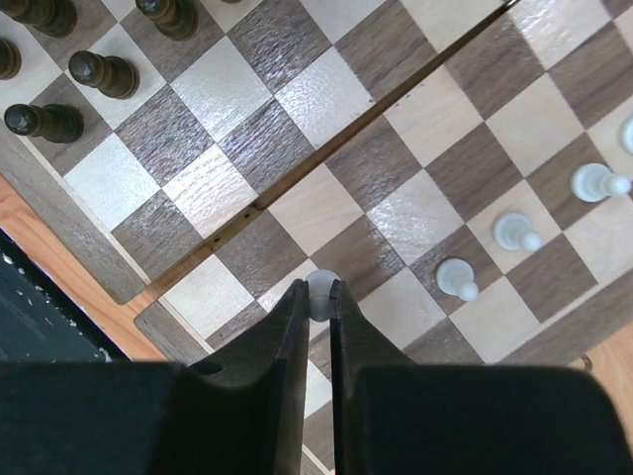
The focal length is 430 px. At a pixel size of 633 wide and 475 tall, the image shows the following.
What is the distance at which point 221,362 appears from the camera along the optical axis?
3.06 inches

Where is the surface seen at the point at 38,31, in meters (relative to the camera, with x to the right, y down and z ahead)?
(-0.110, -0.082, 0.173)

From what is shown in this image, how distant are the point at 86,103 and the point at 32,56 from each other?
27 millimetres

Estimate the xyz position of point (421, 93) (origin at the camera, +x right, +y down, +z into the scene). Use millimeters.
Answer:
(42, -57, 167)

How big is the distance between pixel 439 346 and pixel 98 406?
0.580ft

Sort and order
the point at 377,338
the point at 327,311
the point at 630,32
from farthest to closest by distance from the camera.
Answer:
the point at 630,32 > the point at 327,311 > the point at 377,338

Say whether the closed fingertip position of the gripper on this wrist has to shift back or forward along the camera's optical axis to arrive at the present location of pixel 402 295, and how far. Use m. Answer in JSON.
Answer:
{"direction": "forward", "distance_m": 0.036}

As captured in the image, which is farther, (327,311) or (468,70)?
(468,70)

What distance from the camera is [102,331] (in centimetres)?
22.6

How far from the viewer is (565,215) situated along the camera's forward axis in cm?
17.4

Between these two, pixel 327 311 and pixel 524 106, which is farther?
pixel 524 106

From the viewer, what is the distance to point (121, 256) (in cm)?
18.9

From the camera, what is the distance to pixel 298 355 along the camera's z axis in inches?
3.45

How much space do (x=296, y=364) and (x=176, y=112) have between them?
0.428 feet

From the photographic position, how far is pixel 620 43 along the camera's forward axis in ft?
0.519

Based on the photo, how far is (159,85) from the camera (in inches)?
6.83

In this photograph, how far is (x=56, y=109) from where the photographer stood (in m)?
0.169

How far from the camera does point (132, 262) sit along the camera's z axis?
189mm

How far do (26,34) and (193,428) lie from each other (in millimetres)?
199

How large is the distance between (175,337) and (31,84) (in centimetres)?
12.1

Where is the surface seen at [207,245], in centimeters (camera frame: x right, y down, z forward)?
(-4.8, 0.4, 18.9)

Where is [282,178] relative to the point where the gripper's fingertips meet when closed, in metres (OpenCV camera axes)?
(-0.016, -0.043, 0.030)

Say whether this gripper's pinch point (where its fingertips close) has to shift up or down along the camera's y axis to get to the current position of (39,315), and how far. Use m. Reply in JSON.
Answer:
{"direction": "down", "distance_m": 0.022}

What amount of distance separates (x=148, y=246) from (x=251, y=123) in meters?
0.070

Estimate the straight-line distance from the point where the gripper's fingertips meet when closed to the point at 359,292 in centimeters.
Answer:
4.1

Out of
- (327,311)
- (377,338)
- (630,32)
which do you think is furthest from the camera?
(630,32)
